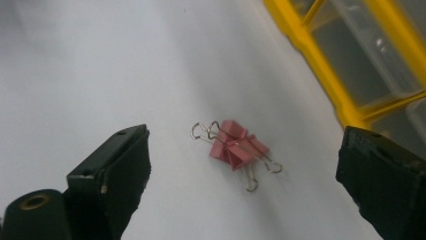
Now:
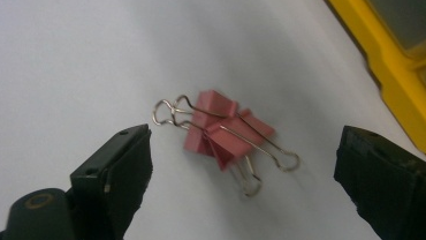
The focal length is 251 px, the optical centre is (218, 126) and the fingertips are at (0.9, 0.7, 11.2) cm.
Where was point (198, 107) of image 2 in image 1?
[223, 130]
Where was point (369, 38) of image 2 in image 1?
[336, 97]
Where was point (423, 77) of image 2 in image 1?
[368, 126]
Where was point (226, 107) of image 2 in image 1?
[239, 132]
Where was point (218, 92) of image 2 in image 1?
[235, 122]
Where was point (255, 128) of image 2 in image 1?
[256, 147]
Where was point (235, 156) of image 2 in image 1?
[243, 161]
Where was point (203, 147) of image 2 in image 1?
[222, 155]
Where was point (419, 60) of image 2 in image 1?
[367, 114]
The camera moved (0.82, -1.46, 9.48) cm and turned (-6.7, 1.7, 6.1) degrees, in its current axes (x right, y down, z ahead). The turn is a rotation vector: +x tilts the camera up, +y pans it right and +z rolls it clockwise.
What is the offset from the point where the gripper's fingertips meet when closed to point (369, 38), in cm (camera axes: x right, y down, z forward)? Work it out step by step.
In image 1: (336, 97)
Lens distortion: small
Corrected for the turn = (336, 97) rotated by (6.7, -1.7, -6.1) degrees = (324, 55)
Parallax in x = 324 - 369 = -45 px
Pixels from centre = 324 - 218 = 106 px
Depth = (focal length * move right - pixels from centre * move ahead) / parallax = (251 * 0.82 - 106 * 9.48) / (-45) = (205.82 - 1004.88) / (-45) = -799.06 / (-45) = 17.8 cm
Right of the camera = (x - centre x) * depth / focal length = (369 - 218) * 17.8 / 251 = 10.7 cm
Down from the camera = (y - centre y) * depth / focal length = (38 - 126) * 17.8 / 251 = -6.2 cm
From the fingertips = (right, down, depth) - fingertips = (10.7, -6.2, 17.8) - (0.9, 0.7, 11.2) = (9.8, -6.9, 6.6) cm
If I closed now, would that point be between the fingertips? no
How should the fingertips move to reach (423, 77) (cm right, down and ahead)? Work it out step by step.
In image 1: (368, 126)
Lens distortion: small
Corrected for the turn = (368, 126) rotated by (6.7, -1.7, -6.1) degrees = (357, 81)
Parallax in x = 357 - 423 = -66 px
Pixels from centre = 357 - 218 = 139 px
Depth = (focal length * move right - pixels from centre * move ahead) / parallax = (251 * 0.82 - 139 * 9.48) / (-66) = (205.82 - 1317.72) / (-66) = -1111.9 / (-66) = 16.8 cm
Right of the camera: about 13.9 cm
Down from the camera: about -3.3 cm
From the fingertips = (right, down, depth) - fingertips = (13.9, -3.3, 16.8) - (0.9, 0.7, 11.2) = (13.0, -4.0, 5.6) cm
If I closed now, would that point be between the fingertips? no
